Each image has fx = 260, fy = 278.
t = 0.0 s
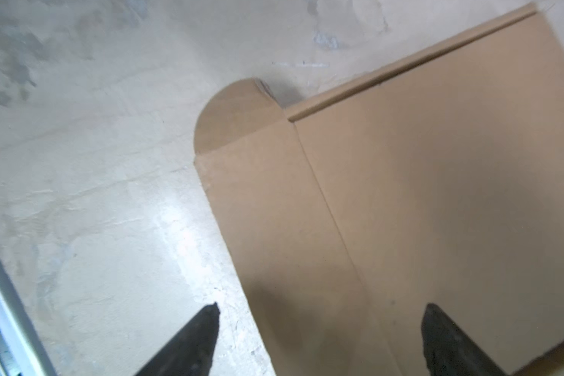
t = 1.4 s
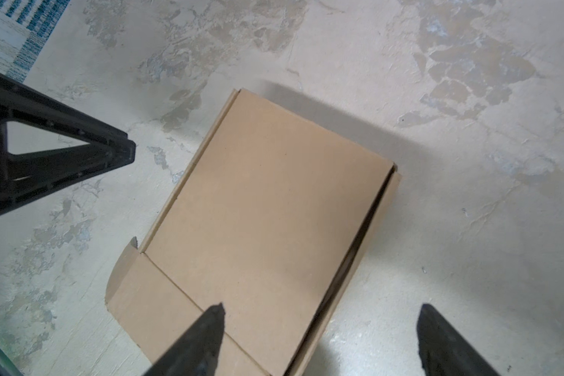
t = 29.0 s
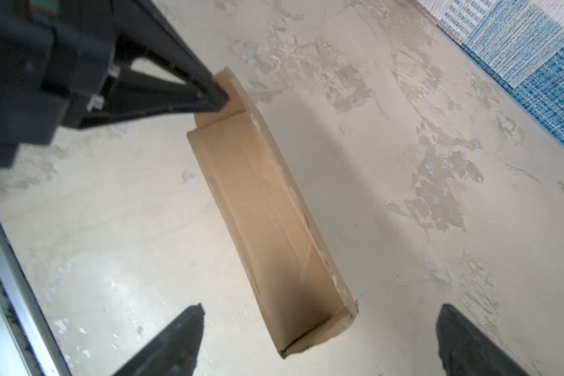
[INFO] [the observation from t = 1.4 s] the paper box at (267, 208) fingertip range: 4.2 inches
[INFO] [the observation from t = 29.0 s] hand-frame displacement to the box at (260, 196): left 1.5 inches, up 0.0 inches, forward 3.3 inches
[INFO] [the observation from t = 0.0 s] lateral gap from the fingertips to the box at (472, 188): right 3.0 inches
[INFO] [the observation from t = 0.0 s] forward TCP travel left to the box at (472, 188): 1.9 inches
